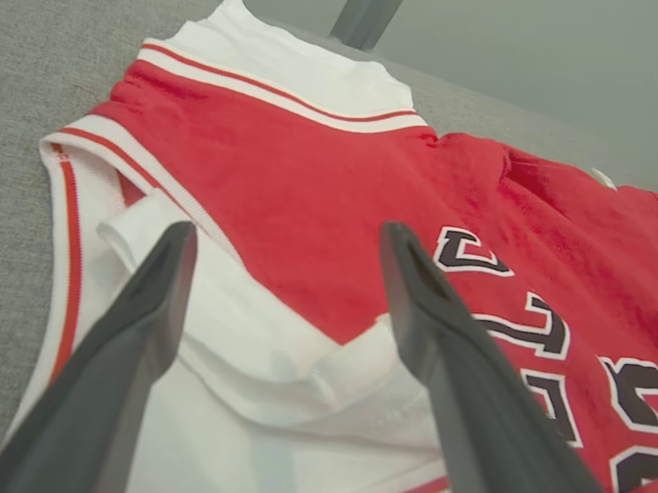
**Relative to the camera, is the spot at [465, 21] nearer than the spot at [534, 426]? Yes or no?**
no

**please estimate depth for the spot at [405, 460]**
14.3 centimetres

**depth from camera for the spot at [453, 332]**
8.0 centimetres

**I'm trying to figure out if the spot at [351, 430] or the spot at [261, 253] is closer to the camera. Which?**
the spot at [351, 430]

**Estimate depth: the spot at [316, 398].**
12.7 centimetres

